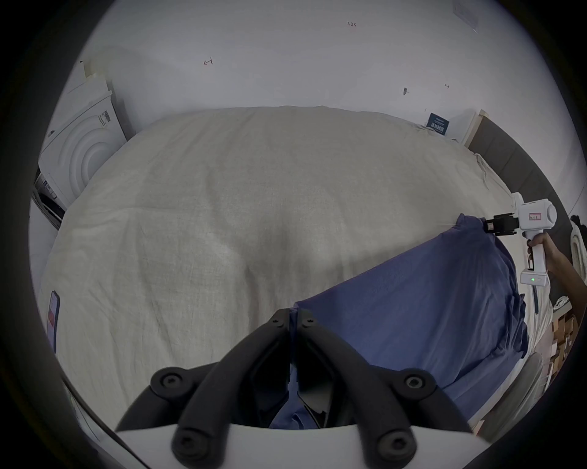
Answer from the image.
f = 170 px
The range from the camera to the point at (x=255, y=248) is 23 cm.
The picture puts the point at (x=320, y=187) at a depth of 30 cm.
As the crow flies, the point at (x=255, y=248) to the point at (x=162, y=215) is 19 cm.
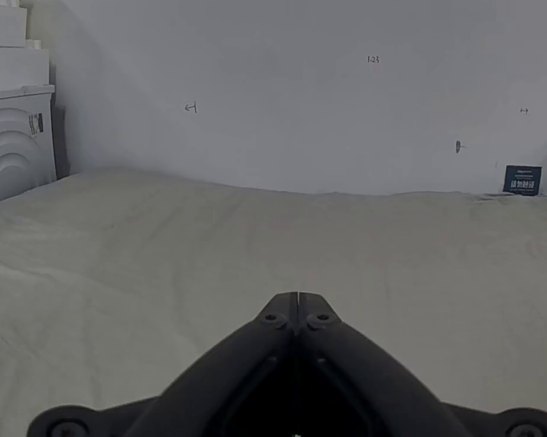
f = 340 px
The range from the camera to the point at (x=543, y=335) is 42 cm.
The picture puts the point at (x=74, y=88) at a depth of 121 cm.
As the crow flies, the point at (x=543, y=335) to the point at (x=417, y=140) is 83 cm.
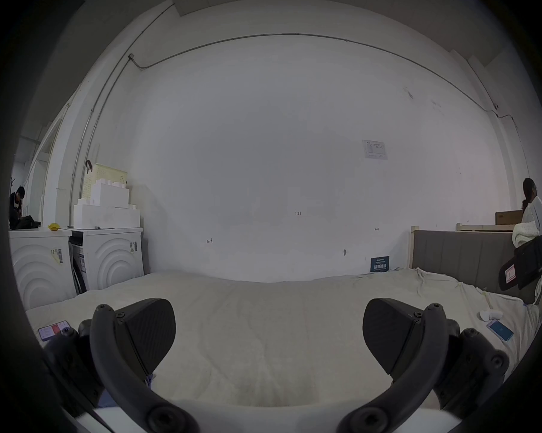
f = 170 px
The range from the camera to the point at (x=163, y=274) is 102 cm.
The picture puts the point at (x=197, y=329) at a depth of 48 cm.
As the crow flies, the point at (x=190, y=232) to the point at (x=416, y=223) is 187 cm.
